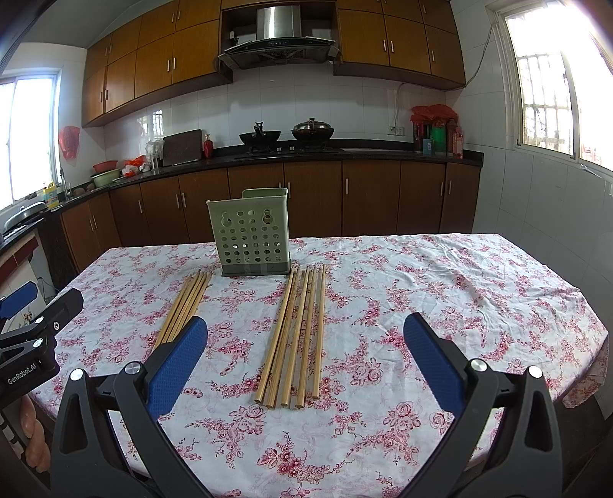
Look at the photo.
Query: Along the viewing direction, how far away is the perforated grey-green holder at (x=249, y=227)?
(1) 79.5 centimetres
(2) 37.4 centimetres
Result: (2)
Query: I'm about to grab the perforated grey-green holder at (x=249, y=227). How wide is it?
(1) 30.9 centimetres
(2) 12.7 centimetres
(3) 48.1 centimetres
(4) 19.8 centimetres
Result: (2)
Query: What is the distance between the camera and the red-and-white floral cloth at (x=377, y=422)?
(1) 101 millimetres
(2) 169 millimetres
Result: (2)
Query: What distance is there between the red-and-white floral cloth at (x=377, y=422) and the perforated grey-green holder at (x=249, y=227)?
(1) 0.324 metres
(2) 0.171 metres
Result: (1)
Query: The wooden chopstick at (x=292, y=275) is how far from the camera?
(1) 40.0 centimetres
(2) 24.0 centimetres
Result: (1)
